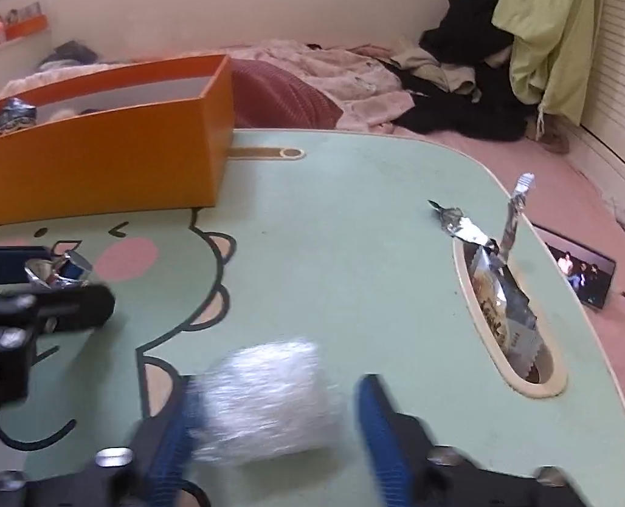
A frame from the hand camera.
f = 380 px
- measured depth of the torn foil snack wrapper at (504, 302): 15.0cm
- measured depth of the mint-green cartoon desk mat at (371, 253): 18.9cm
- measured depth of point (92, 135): 17.0cm
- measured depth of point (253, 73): 33.8cm
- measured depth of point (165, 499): 6.3cm
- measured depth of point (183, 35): 122.0cm
